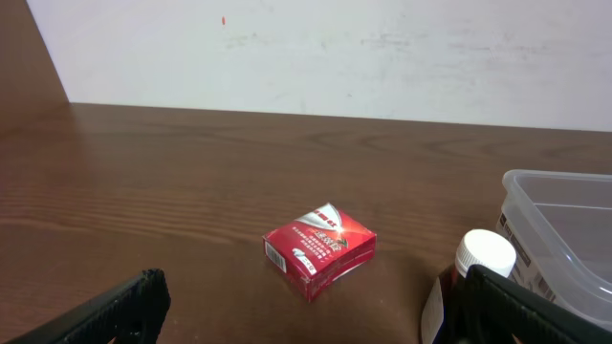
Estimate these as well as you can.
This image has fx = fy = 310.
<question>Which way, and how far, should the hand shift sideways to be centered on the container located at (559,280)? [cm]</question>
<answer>17.8 cm to the right</answer>
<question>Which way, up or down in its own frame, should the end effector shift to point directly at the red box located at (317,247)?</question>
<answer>down</answer>
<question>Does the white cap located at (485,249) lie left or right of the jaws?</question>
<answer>right</answer>
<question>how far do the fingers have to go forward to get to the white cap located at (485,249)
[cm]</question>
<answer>7.4 cm</answer>
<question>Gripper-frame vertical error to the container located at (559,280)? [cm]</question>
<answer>9.1 cm down</answer>
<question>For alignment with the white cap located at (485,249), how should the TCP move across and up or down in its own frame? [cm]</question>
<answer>10.6 cm to the right / 5.0 cm down</answer>
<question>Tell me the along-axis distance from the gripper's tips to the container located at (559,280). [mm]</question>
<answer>91 mm</answer>
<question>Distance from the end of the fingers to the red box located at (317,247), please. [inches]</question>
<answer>7.3 in</answer>
